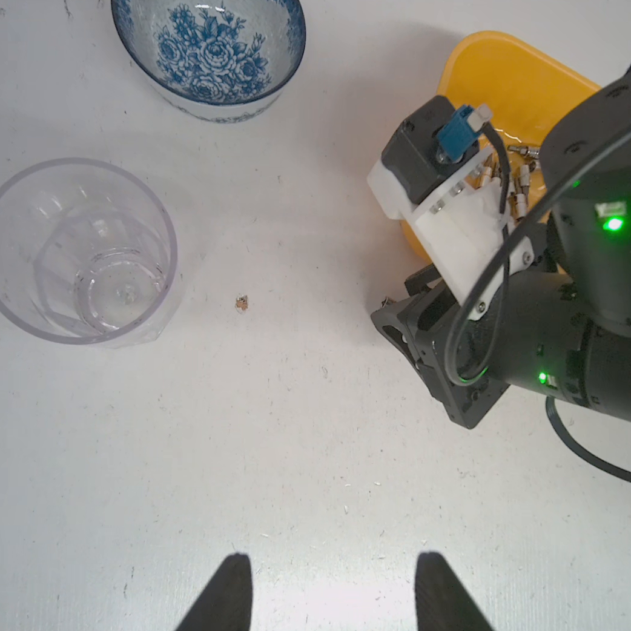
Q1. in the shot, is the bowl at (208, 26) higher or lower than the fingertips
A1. higher

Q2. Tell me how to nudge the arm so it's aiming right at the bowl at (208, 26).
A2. 66mm to the left, 134mm up

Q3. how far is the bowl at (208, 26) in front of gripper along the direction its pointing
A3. about 295mm

